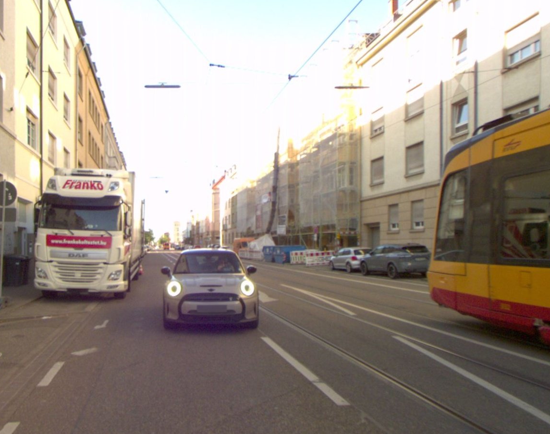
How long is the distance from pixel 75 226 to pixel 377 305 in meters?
8.37

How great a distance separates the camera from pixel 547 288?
254 inches

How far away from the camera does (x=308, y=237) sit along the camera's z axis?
43471 millimetres

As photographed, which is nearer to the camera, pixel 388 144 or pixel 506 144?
pixel 506 144

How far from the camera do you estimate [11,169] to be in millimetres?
14300

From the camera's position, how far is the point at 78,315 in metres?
9.30

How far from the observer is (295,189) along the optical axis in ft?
156

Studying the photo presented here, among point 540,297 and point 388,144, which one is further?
point 388,144

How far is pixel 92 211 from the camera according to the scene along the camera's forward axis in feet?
35.5

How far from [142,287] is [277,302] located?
6.41 meters

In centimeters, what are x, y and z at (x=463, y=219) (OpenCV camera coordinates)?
(308, 9, 858)

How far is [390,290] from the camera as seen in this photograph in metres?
16.6

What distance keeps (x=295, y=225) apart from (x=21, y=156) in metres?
33.3

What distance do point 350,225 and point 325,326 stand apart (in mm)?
24464

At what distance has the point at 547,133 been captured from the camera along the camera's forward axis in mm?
6721

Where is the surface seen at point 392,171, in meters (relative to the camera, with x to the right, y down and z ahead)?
(6.74, -2.73, 29.92)

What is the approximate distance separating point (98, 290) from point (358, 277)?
50.2 ft

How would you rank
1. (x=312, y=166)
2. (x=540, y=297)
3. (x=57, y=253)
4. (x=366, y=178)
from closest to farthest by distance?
(x=540, y=297) < (x=57, y=253) < (x=366, y=178) < (x=312, y=166)

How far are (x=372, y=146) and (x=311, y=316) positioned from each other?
948 inches

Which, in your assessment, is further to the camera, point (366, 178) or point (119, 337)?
point (366, 178)

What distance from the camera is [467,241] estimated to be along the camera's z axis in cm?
863

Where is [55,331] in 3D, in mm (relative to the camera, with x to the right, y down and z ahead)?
(-4232, 2185, 7573)

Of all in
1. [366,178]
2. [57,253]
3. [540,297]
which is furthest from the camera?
[366,178]
